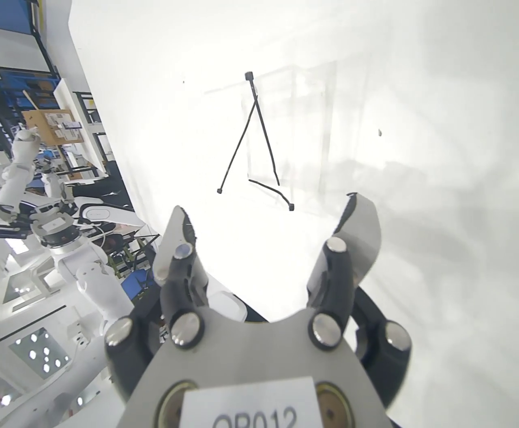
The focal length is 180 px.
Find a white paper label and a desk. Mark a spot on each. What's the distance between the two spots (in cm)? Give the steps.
White paper label: pixel (247, 405), depth ≈ 4.3 cm
Desk: pixel (405, 101), depth ≈ 10.7 cm
Difference in the image plane ≈ 13.9 cm
Depth difference = 10.7 − 4.3 = 6.4 cm
Total distance = √(difference in the image plane² + depth difference²) = √(13.9² + 6.4²) = 15.3 cm
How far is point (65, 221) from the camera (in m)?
0.469
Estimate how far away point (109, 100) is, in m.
0.460
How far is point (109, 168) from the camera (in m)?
2.100
